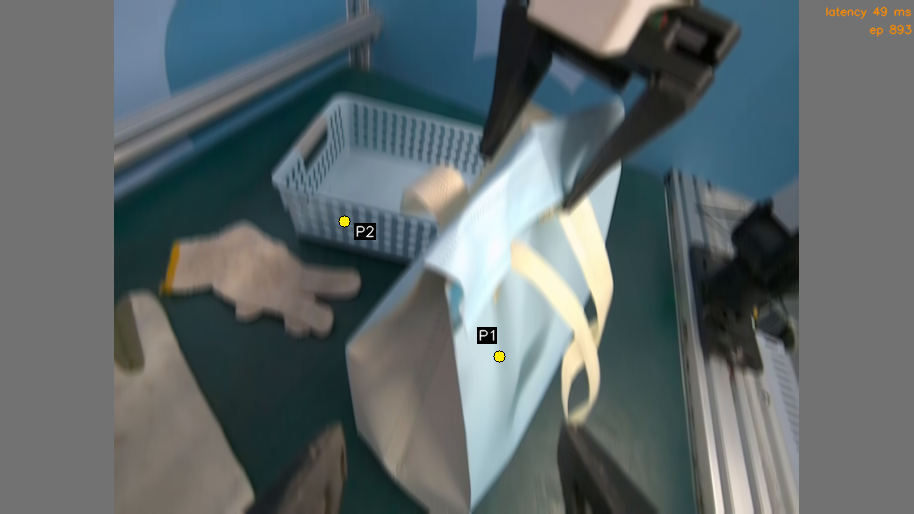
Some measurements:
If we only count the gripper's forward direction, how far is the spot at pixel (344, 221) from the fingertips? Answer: Roughly 28 cm.
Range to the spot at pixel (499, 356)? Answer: Roughly 20 cm.
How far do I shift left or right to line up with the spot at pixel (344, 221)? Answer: Left 12 cm.
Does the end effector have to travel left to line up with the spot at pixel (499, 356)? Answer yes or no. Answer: No.
